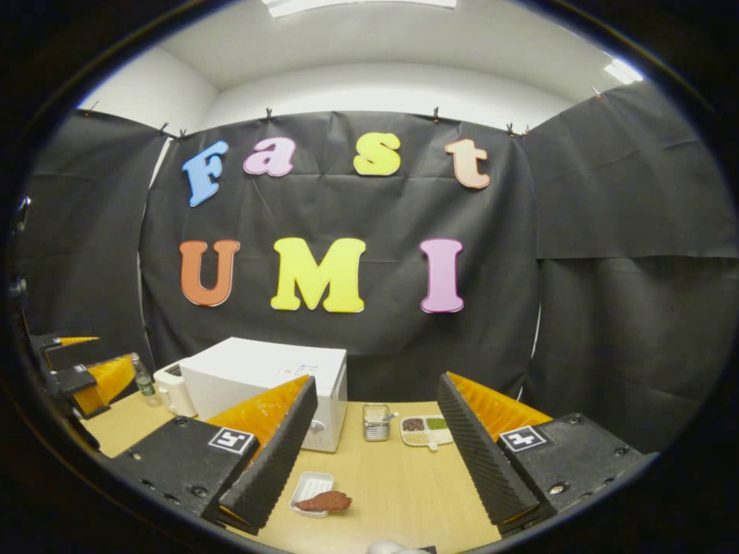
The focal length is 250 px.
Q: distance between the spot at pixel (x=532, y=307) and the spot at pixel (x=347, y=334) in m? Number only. 0.760
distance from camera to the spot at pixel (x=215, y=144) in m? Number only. 0.855
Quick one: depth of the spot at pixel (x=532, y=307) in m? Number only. 0.833
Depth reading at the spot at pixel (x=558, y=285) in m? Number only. 0.710
